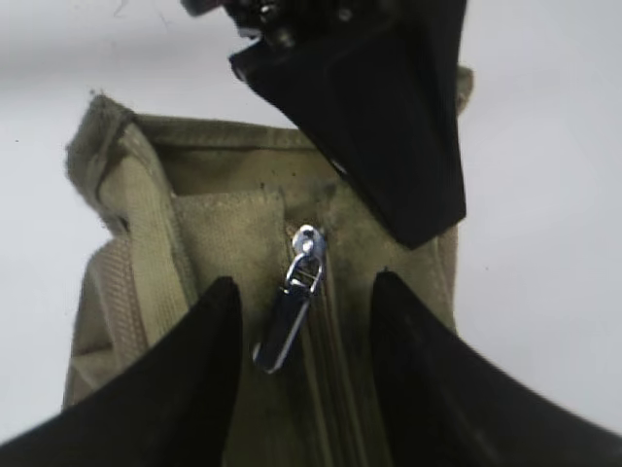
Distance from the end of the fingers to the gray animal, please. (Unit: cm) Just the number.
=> Not in this picture
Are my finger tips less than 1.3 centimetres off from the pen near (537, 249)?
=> No pen in view
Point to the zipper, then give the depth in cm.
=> (325, 408), 12.3 centimetres
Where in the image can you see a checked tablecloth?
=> Not in the image
